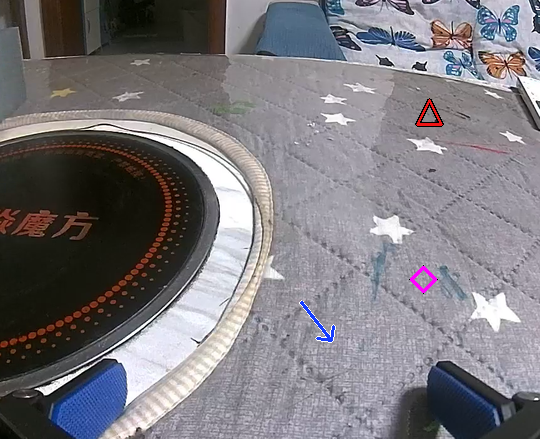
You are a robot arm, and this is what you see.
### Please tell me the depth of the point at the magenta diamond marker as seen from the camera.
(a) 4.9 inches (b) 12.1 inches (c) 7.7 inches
(c) 7.7 inches

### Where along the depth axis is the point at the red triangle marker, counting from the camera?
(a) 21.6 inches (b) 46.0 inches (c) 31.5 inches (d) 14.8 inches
(d) 14.8 inches

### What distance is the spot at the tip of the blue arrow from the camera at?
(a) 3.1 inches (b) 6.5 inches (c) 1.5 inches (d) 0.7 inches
(b) 6.5 inches

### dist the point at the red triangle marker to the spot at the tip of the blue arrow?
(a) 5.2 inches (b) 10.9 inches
(b) 10.9 inches

